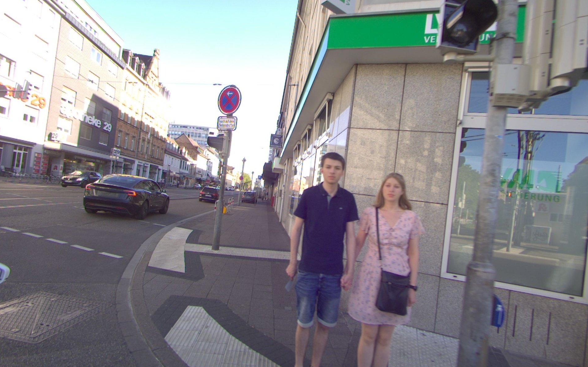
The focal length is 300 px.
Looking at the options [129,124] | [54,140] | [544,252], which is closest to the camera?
[544,252]

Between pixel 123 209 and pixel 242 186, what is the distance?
19.3 meters

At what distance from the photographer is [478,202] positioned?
3.65m

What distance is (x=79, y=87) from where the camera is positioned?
34419 mm

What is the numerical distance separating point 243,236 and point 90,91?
3695 cm

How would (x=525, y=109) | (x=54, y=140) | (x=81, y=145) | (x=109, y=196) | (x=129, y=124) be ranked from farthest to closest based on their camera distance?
(x=129, y=124) > (x=81, y=145) > (x=54, y=140) > (x=109, y=196) > (x=525, y=109)

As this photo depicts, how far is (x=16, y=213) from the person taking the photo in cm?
863

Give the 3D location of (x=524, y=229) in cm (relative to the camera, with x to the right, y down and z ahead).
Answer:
(269, 52, 352)

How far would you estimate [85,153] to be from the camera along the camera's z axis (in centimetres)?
3420

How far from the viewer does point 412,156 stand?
390 centimetres

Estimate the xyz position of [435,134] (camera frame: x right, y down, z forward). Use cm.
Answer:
(178, -59, 384)

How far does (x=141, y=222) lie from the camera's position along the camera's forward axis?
34.0 ft

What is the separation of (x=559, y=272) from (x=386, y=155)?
7.61ft

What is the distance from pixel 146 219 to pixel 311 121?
741 cm

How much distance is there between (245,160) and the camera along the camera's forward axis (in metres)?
29.3

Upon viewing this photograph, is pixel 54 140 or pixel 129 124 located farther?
pixel 129 124

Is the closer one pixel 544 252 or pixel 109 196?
pixel 544 252

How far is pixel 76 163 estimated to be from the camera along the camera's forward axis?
4047cm

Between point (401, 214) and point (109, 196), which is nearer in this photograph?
point (401, 214)

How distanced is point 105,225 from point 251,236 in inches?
168

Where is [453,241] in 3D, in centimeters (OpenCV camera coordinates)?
(194, 68, 367)

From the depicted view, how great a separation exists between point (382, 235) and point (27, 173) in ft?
120

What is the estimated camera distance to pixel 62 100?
105 ft
